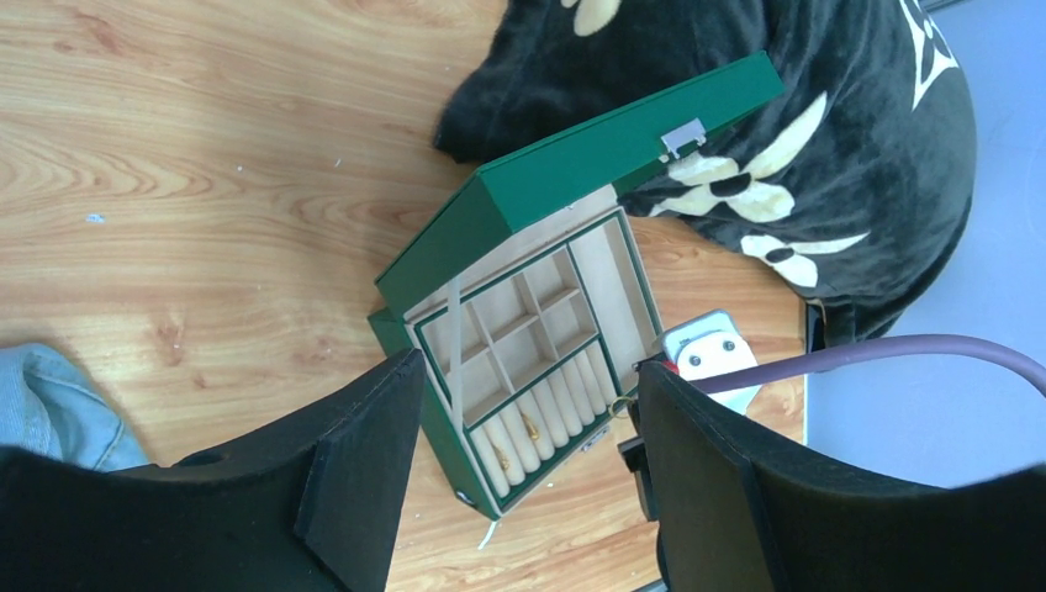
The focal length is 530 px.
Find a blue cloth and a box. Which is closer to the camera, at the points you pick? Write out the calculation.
Blue cloth: at (59, 422), depth: about 27.6 cm
Box: at (513, 289), depth: about 41.9 cm
Depths: 27.6 < 41.9
Closer to the camera: blue cloth
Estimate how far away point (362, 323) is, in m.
0.394
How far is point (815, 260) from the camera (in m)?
0.622
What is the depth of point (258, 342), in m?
0.353
